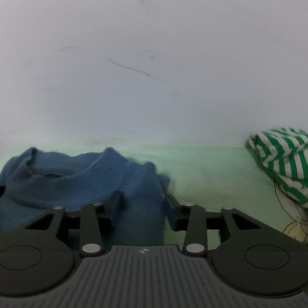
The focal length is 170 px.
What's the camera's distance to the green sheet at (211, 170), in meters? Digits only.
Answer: 0.258
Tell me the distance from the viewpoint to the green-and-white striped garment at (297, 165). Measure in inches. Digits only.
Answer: 7.6
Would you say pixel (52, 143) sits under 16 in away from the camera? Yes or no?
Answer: yes
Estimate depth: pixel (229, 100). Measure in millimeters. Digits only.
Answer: 247
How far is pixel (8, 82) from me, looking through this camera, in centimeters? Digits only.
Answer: 22.4
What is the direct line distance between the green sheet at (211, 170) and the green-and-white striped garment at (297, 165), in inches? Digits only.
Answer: 5.4
